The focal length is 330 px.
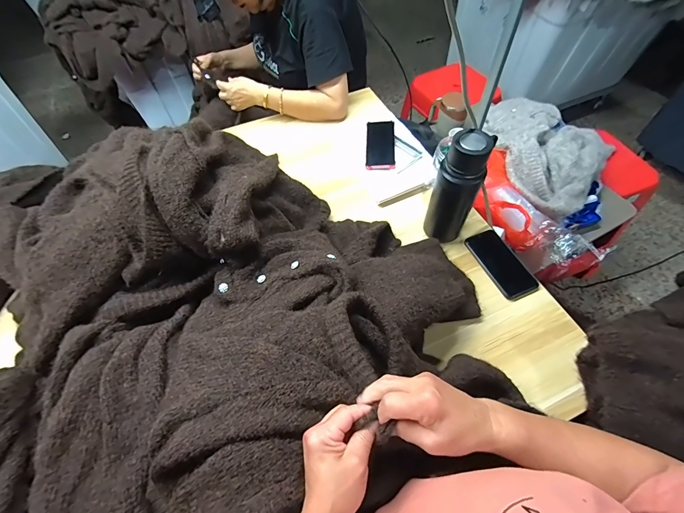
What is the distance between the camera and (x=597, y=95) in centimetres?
182.7

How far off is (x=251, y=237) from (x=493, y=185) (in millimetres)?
640

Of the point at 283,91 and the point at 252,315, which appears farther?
the point at 283,91

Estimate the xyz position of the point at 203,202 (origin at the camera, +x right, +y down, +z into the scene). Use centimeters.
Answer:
(-22.1, -8.7, 52.8)

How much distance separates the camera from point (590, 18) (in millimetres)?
1333

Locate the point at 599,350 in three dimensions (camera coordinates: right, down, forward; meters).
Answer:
(0.415, 0.151, 0.532)

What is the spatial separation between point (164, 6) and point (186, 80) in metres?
0.25

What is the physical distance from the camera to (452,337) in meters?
0.62

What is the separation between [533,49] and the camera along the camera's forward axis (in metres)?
1.38

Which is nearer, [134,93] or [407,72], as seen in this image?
[134,93]

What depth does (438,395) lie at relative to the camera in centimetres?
30.3

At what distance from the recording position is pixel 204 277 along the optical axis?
55.9 centimetres

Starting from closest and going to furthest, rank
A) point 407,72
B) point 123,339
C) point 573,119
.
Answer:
point 123,339, point 573,119, point 407,72

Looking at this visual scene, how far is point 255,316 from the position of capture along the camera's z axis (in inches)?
18.77

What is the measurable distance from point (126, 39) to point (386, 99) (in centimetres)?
144.7

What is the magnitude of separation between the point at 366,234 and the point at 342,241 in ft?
0.18

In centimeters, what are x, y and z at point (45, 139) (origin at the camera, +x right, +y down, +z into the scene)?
(-129.7, -51.1, 144.3)

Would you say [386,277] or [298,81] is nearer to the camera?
[386,277]

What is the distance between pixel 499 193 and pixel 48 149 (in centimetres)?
183.0

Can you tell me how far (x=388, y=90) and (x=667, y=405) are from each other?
203.7 centimetres

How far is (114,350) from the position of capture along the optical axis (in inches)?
19.35

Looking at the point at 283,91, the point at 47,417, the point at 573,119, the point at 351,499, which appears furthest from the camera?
the point at 573,119

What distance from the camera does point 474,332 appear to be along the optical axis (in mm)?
620
